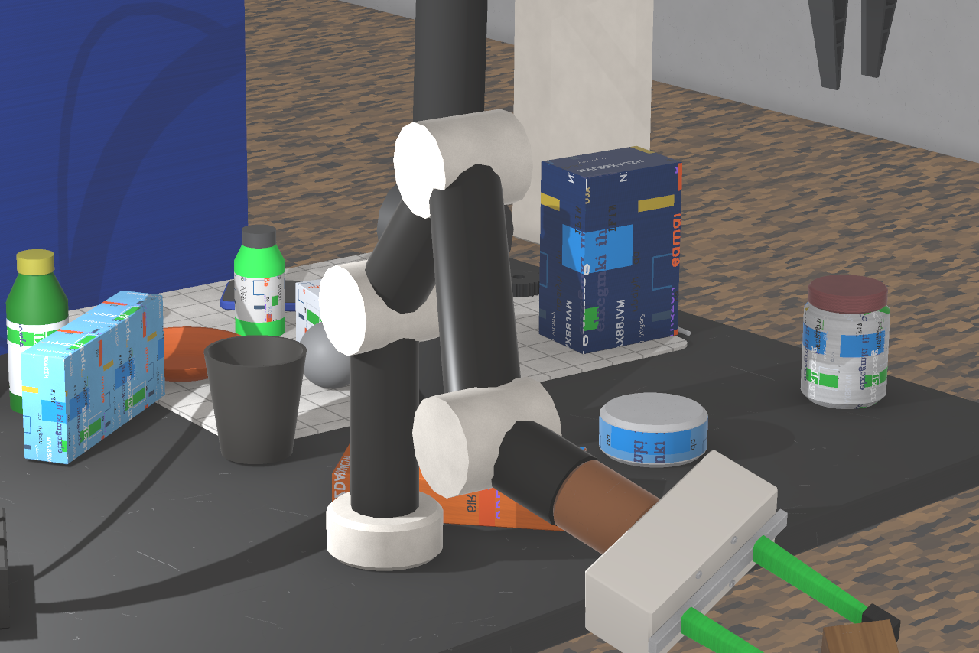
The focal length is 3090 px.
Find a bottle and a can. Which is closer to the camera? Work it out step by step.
Bottle: pixel (259, 284), depth ≈ 267.5 cm
Can: pixel (653, 430), depth ≈ 238.9 cm
Compare the depths: 238.9 < 267.5
Closer to the camera: can
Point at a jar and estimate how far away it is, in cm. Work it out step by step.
Pixel: (845, 342)
Endpoints: (842, 408), (848, 274)
Span in the image = √((848 - 842)² + (408 - 274)²) = 134 px
Real span ≈ 11.2 cm
Depth = focal length × real span / span in the image = 3090 × 11.2 / 134 = 258.3 cm
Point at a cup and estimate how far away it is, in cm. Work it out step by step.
Pixel: (255, 395)
Endpoints: (212, 399), (299, 399)
Span in the image = 299 - 212 = 87 px
Real span ≈ 6.7 cm
Depth = focal length × real span / span in the image = 3090 × 6.7 / 87 = 238.0 cm
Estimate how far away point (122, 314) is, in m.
2.467
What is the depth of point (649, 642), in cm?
180.1
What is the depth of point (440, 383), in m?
2.377
